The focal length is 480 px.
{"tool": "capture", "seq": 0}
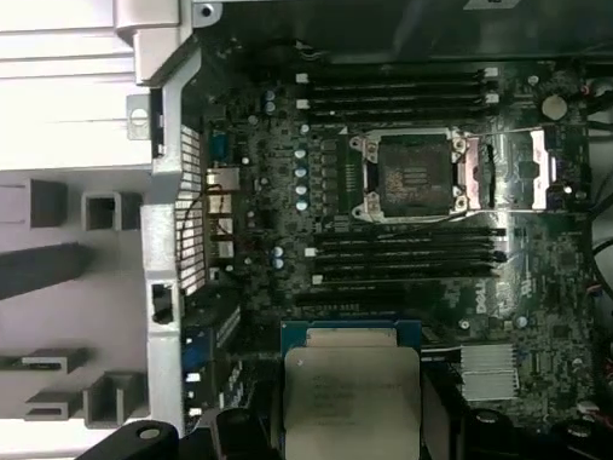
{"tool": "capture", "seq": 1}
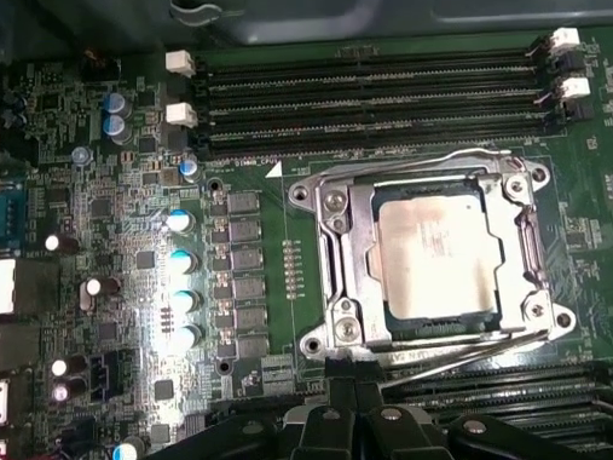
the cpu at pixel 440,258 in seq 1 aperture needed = 5 centimeters
